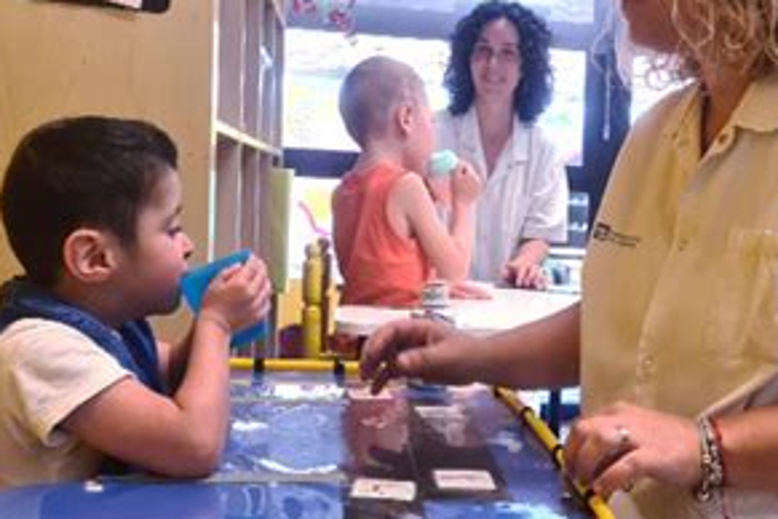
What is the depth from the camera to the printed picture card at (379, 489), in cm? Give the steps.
Opposite edges: (349, 487), (417, 491)
Actual size across the line of sight: about 5.8 cm
Size in pixels = sqrt((417 - 349)^2 + (491 - 487)^2) = 68 px
Focal length: about 1080 px
Depth = focal length * actual size / size in pixels = 1080 * 5.8 / 68 = 92.1 cm
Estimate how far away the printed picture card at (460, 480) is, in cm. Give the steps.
Opposite edges: (433, 481), (494, 481)
Actual size across the line of sight: about 5.4 cm
Size in pixels = 494 - 433 = 61 px
Depth = focal length * actual size / size in pixels = 1080 * 5.4 / 61 = 95.6 cm
